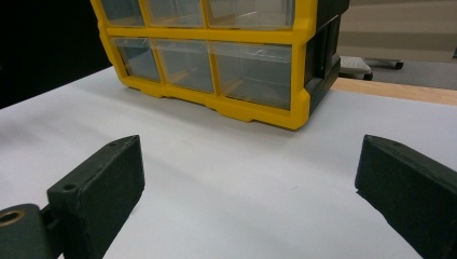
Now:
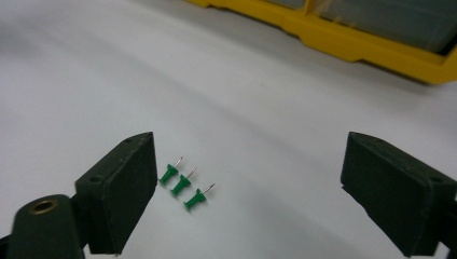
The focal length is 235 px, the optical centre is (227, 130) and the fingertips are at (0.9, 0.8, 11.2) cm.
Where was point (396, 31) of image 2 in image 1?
[266, 100]
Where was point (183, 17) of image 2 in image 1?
[144, 106]
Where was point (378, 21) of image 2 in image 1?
[256, 95]
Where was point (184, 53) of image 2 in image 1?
[139, 128]
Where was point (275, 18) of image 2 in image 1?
[200, 100]
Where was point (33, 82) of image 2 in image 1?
[29, 158]
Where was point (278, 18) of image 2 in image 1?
[201, 100]
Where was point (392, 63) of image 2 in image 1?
[268, 119]
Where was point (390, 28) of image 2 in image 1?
[263, 99]
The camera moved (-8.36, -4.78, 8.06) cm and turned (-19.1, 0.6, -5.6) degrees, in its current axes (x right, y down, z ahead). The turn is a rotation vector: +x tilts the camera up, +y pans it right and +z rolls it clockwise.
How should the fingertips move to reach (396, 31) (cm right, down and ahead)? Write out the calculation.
Same point in image 1: (266, 100)
Lens distortion: small
Without the rotation = (266, 100) rotated by (19.1, -0.6, 5.6) degrees = (275, 18)
Parallax in x = 275 − 396 = -121 px
Pixels from centre = 275 − 227 = 48 px
Depth = (focal length × move right − pixels from centre × move ahead) / parallax = (235 × (-8.36) − 48 × 8.06) / (-121) = (-1964.6 − 386.88) / (-121) = -2351.48 / (-121) = 19.4 cm
Right of the camera ≈ 14.1 cm
Down from the camera ≈ -8.2 cm
From the fingertips = (right, down, depth) − fingertips = (14.1, -8.2, 19.4) − (0.9, 0.8, 11.2) = (13.2, -9.0, 8.2) cm
Is that point where the fingertips would close? no
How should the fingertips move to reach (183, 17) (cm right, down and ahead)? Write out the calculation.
Same point in image 1: (144, 106)
Lens distortion: small
Without the rotation = (144, 106) rotated by (19.1, -0.6, 5.6) degrees = (140, 11)
Parallax in x = 140 − 183 = -43 px
Pixels from centre = 140 − 227 = -87 px
Depth = (focal length × move right − pixels from centre × move ahead) / parallax = (235 × (-8.36) − (-87) × 8.06) / (-43) = (-1964.6 − (-701.22)) / (-43) = -1263.38 / (-43) = 29.4 cm
Right of the camera = (x − centre x) × depth / focal length = (183 − 227) × 29.4 / 235 = -5.5 cm
Down from the camera = (y − centre y) × depth / focal length = (17 − 130) × 29.4 / 235 = -14.1 cm
From the fingertips = (right, down, depth) − fingertips = (-5.5, -14.1, 29.4) − (0.9, 0.8, 11.2) = (-6.4, -14.9, 18.2) cm
Is that point where the fingertips would close? no
